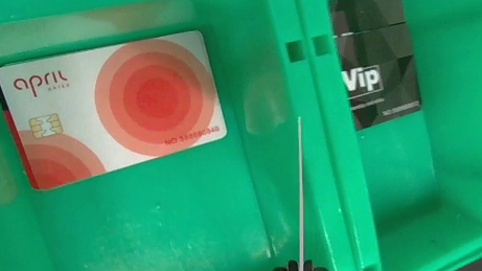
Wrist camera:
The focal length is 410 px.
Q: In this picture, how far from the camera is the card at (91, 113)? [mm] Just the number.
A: 181
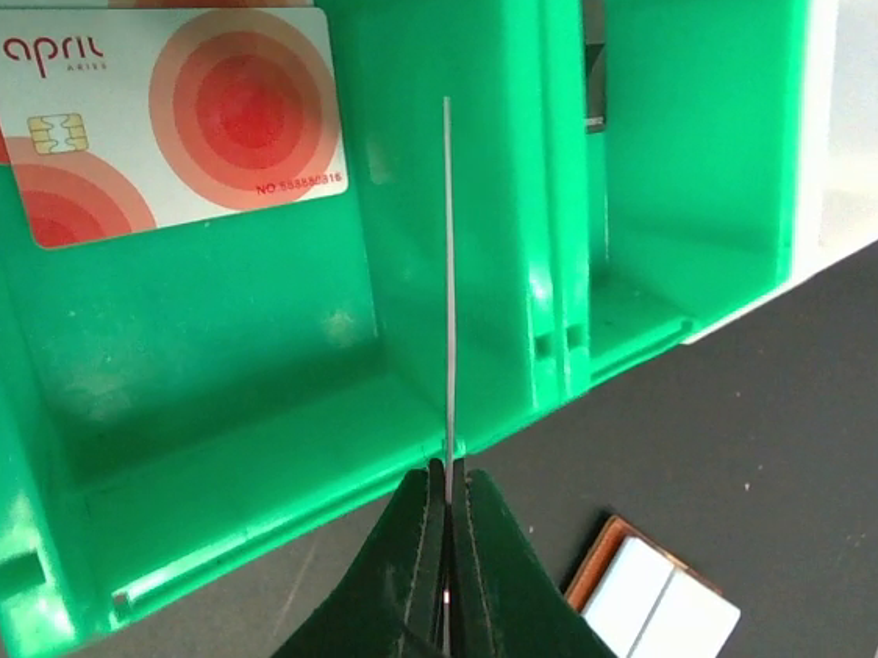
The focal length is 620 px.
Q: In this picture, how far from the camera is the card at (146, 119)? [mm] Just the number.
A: 156
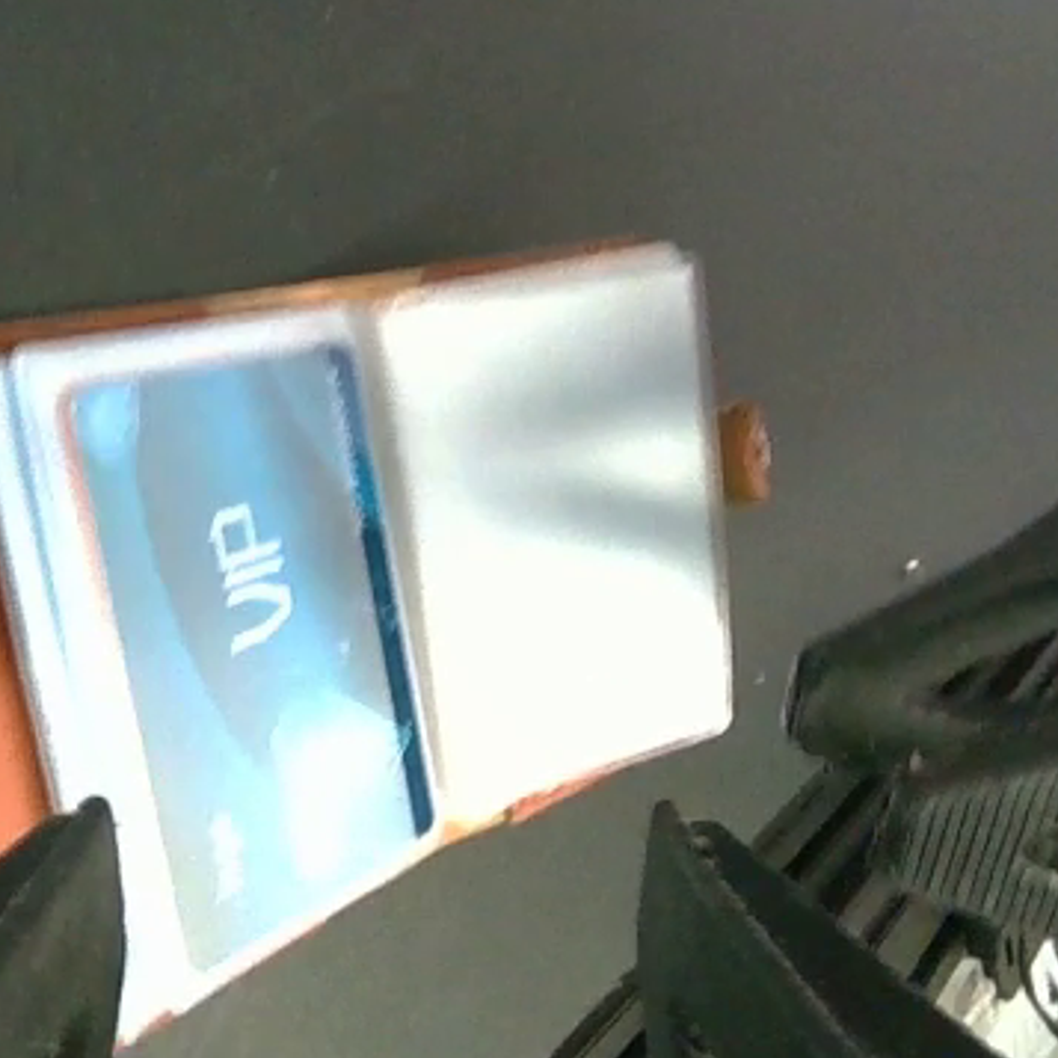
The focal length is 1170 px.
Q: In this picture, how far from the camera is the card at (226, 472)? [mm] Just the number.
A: 172
